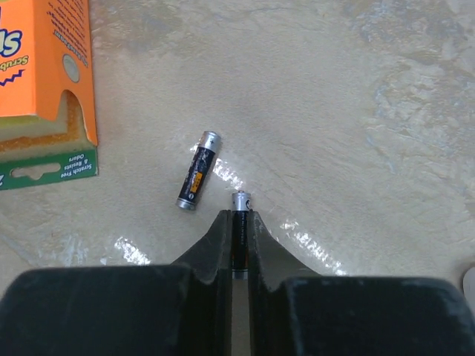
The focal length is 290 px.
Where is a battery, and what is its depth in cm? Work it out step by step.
Location: (210, 142)
Edges: (185, 208), (214, 132)
Apparent size = √((214 − 185)² + (208 − 132)²) = 81 px
True size ≈ 4.2 cm
Depth = focal length × true size ÷ apparent size = 290 × 4.2 ÷ 81 = 15.0 cm
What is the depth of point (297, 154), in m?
0.159
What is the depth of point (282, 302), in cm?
3.9
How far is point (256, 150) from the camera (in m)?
0.160
